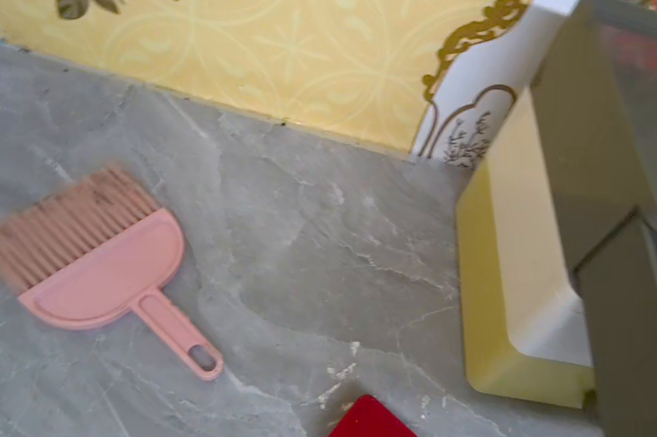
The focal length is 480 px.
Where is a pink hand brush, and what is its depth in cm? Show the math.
Location: (87, 254)
Endpoints: (41, 201), (212, 379)
Size in the image = sqrt((212 - 41)^2 + (379 - 201)^2) = 247 px
Physical size ≈ 19.2 cm
Depth = focal length * physical size / size in the image = 480 * 19.2 / 247 = 37.3 cm
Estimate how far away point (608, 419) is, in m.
0.233
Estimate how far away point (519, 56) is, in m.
0.456
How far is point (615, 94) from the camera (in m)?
0.269
